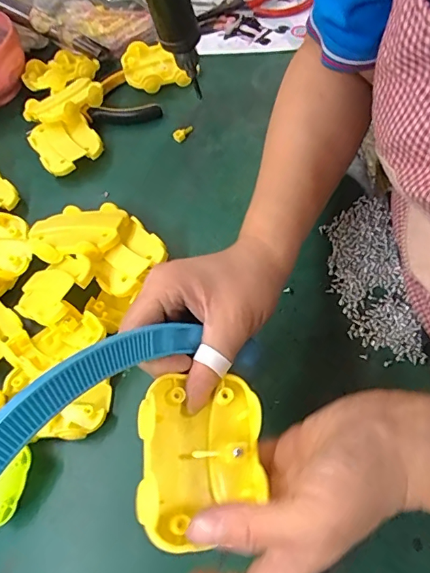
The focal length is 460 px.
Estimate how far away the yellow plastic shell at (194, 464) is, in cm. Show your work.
Endpoints: (183, 374), (183, 553)
Real size ~ 9.4 cm
Apparent size = 553 - 374 = 179 px
Distance from the camera = focal length * real size / apparent size = 460 * 9.4 / 179 = 24.2 cm
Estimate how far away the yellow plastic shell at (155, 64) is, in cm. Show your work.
Endpoints: (124, 78), (189, 78)
Real size ~ 7.9 cm
Apparent size = 189 - 124 = 65 px
Distance from the camera = focal length * real size / apparent size = 460 * 7.9 / 65 = 55.9 cm
